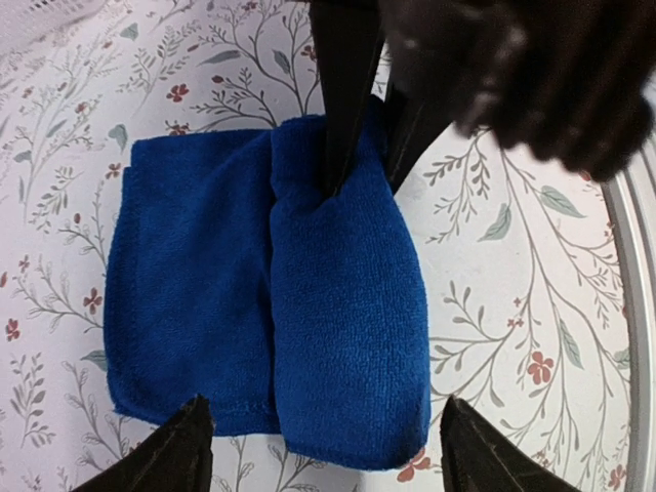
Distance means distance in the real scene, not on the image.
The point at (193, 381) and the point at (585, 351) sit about 20 cm from each other.
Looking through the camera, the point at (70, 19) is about 26 cm away.
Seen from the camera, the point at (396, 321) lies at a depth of 11 cm.
